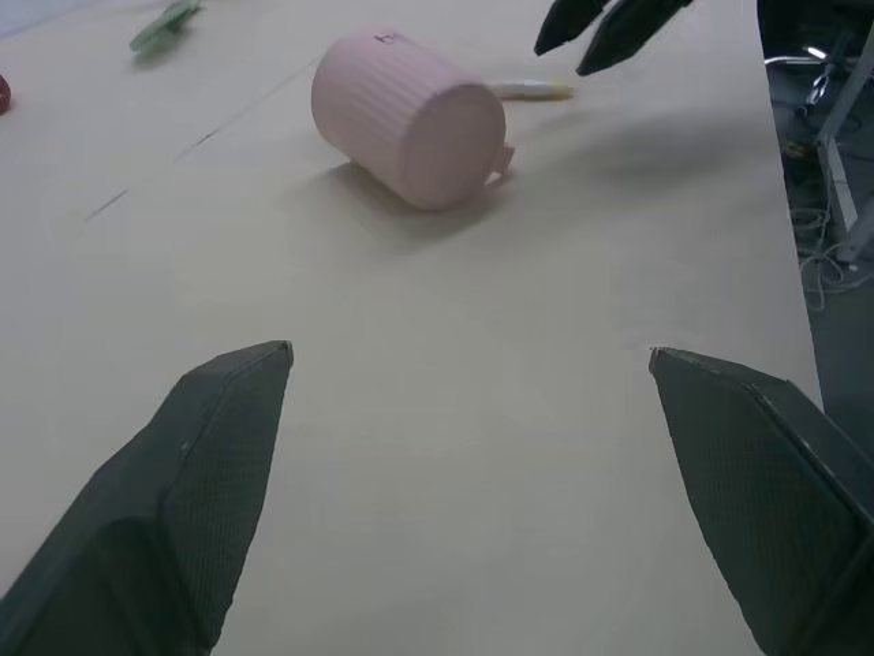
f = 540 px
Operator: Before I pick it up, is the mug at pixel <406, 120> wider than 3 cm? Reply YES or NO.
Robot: YES
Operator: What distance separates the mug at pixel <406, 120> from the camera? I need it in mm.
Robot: 248
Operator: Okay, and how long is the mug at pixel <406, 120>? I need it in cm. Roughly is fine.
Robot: 11
